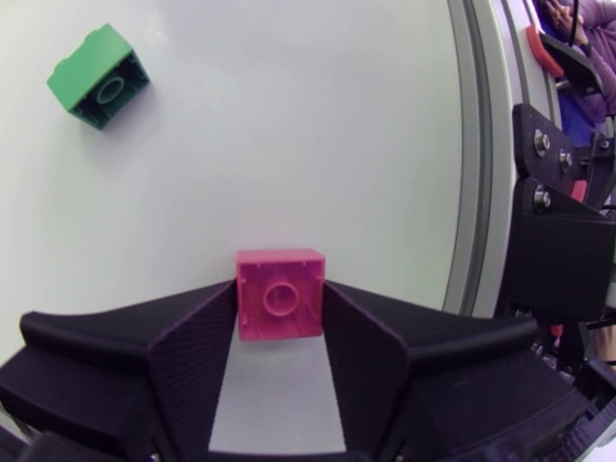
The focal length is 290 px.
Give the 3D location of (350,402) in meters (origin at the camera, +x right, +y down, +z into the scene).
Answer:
(0.013, 0.047, 0.070)

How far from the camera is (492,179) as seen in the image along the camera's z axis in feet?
0.421

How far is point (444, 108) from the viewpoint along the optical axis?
0.144m

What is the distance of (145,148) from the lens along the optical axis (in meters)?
0.102

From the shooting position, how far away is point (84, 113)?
0.251ft

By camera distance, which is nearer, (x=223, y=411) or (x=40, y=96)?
(x=40, y=96)

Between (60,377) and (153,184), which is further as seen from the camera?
(153,184)

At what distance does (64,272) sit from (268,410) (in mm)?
121

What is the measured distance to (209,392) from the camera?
72 millimetres

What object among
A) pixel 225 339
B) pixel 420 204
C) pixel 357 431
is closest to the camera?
pixel 357 431

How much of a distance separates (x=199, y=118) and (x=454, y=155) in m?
0.137

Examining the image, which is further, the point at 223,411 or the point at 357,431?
the point at 223,411

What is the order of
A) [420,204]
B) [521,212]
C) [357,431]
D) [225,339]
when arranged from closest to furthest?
[357,431]
[225,339]
[521,212]
[420,204]

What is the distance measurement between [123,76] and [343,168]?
0.333 feet

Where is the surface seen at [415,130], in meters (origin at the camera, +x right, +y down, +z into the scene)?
(0.057, -0.051, 0.139)

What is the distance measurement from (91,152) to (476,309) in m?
0.197

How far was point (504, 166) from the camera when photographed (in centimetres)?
11.9

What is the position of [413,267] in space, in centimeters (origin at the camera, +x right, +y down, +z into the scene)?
(5.6, 2.0, 14.8)

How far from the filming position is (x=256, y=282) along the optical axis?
0.319 ft

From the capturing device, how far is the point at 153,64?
0.319 ft

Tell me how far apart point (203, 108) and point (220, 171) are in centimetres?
2.8

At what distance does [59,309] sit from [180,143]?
3.88 inches

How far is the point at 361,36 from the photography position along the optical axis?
12.4cm
